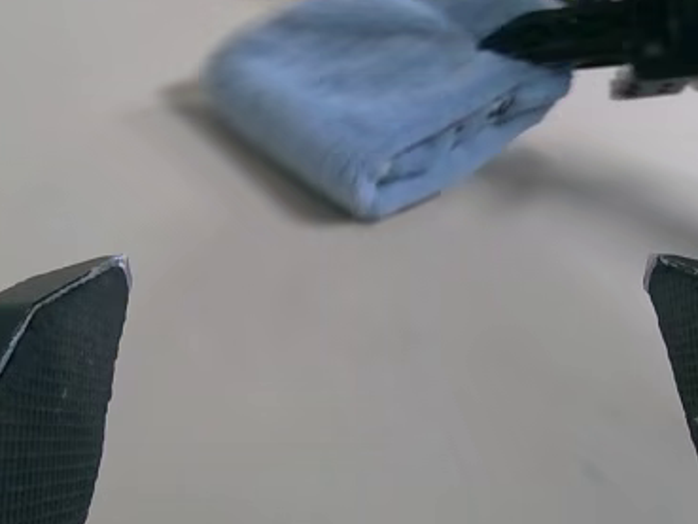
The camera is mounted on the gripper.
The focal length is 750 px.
Which has more distance from the camera: point [243, 157] or point [59, 277]? Answer in a sentence.
=> Between point [243, 157] and point [59, 277], the one that lies farther from the camera is point [243, 157].
Point [163, 116] is how far from the camera? Answer in a sentence.
=> As far as I can tell, point [163, 116] is 13.7 in from the camera.
Locate the towel and estimate the distance from the camera (inches).
=> [377, 80], 13.1 in
